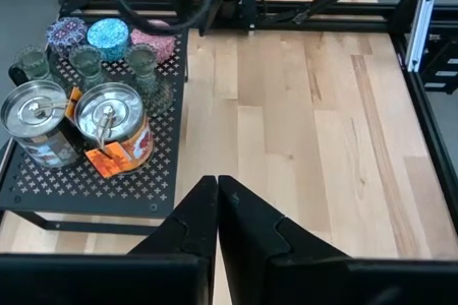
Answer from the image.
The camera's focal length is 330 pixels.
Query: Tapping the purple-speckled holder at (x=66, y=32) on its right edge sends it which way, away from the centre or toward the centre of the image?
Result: Away from the centre.
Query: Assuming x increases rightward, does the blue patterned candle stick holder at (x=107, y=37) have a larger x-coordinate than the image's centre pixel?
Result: No.
